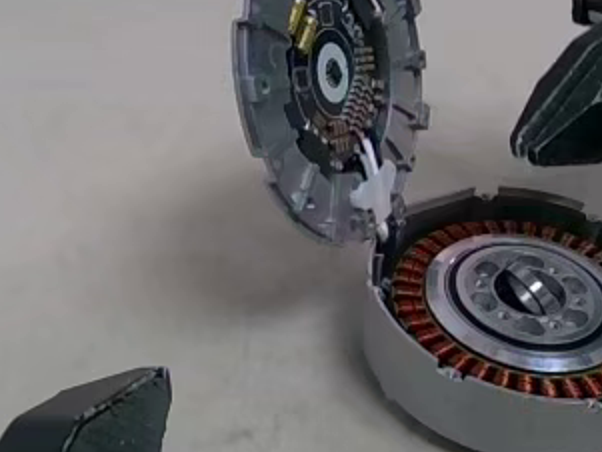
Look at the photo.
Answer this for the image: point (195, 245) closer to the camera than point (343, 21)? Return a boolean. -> False
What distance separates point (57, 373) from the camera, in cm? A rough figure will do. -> 21
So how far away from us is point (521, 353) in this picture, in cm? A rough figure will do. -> 19
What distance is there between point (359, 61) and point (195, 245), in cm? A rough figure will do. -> 8
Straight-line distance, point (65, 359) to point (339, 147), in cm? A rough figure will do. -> 9
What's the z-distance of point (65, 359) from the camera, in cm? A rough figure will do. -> 21
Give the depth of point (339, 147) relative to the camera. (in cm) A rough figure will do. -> 21
